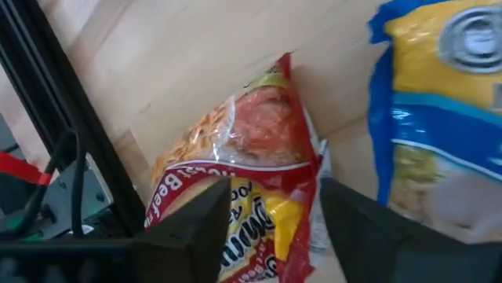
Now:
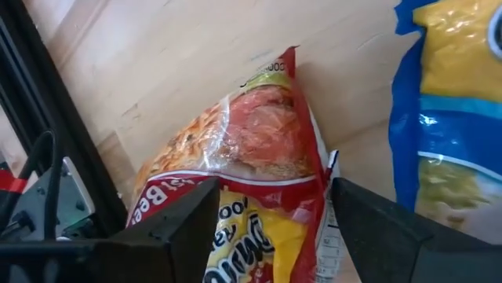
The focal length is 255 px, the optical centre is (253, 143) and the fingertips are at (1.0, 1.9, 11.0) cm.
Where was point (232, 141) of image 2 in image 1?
[238, 134]
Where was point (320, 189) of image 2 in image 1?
[313, 173]
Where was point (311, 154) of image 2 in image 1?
[305, 144]
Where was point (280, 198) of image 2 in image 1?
[280, 181]
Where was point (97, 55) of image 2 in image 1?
[113, 60]
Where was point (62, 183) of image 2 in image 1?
[84, 178]
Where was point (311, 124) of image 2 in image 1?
[304, 118]
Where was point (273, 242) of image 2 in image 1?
[274, 220]
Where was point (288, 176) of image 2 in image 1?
[286, 162]
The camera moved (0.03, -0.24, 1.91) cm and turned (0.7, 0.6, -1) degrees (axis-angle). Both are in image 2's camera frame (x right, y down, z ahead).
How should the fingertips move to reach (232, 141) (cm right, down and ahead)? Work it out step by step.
Match in image 1: (238, 134)
Lens distortion: small
With the camera's turn undone = (238, 134) rotated by (-0.7, -0.6, 1) degrees = (235, 137)
Parallax in y = 137 - 141 = -4 px, too small to triangulate
Estimated depth ≈ 10.0 cm
Right of the camera = (x - centre x) × depth / focal length = (232 - 253) × 10.0 / 255 = -0.8 cm
Down from the camera = (y - centre y) × depth / focal length = (141 - 143) × 10.0 / 255 = -0.1 cm
From the fingertips = (right, down, depth) - fingertips = (-0.8, -0.1, 10.0) - (1.0, 1.9, 11.0) = (-1.8, -2.0, -1.0) cm
Between the fingers? no
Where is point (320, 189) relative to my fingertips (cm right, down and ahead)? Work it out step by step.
Match in image 1: (313, 173)
Lens distortion: small
With the camera's turn undone = (313, 173) rotated by (-0.7, -0.6, 1) degrees = (310, 177)
Parallax in y = 177 - 189 = -12 px
Pixels from centre = 177 - 143 = 34 px
Depth = (focal length × move down - pixels from centre × move ahead) / parallax = (255 × (-0.24) - 34 × 1.91) / (-12) = (-61.2 - 64.94) / (-12) = -126.14 / (-12) = 10.5 cm
Right of the camera = (x - centre x) × depth / focal length = (320 - 253) × 10.5 / 255 = 2.8 cm
Down from the camera = (y - centre y) × depth / focal length = (189 - 143) × 10.5 / 255 = 1.9 cm
From the fingertips = (right, down, depth) - fingertips = (2.8, 1.9, 10.5) - (1.0, 1.9, 11.0) = (1.8, 0.0, -0.5) cm
Between the fingers? yes
